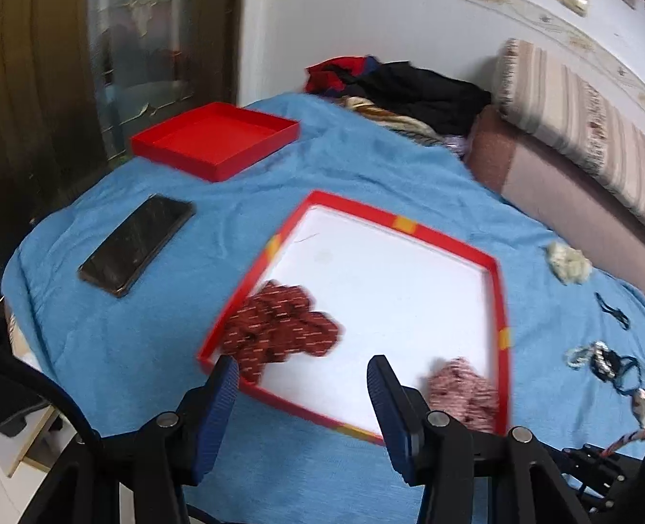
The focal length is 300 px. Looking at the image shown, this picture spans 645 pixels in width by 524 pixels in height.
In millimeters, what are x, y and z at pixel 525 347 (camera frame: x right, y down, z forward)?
(255, 99, 293)

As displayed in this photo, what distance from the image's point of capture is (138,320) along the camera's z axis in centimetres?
23.5

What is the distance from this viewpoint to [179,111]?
0.83 m

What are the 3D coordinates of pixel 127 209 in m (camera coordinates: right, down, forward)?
(-0.264, -0.077, 0.335)

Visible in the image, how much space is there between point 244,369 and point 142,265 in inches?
6.74

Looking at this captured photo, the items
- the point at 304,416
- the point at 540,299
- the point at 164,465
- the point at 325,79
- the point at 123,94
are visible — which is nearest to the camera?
the point at 164,465

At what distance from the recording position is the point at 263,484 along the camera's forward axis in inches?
6.42

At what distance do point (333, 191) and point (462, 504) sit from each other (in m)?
0.42

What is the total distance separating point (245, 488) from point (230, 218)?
11.62 inches

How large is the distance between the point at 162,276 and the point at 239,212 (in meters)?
0.13

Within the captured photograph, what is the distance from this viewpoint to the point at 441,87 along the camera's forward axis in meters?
0.67

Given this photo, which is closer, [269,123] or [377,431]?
[377,431]

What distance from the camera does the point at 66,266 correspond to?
0.843 feet

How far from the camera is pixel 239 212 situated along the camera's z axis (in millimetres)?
362

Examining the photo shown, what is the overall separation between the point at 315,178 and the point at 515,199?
0.51m

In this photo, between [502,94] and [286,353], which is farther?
[502,94]

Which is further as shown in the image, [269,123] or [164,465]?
[269,123]

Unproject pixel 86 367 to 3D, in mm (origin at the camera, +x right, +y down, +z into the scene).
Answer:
(-214, 92, 191)

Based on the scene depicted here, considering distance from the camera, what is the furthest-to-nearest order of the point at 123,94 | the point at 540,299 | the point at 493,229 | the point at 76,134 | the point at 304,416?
the point at 123,94, the point at 76,134, the point at 493,229, the point at 540,299, the point at 304,416

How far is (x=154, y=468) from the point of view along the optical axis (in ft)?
0.16

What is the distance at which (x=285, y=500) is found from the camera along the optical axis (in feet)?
0.52

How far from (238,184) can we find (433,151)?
1.386 feet

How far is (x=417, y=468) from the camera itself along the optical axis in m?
0.06
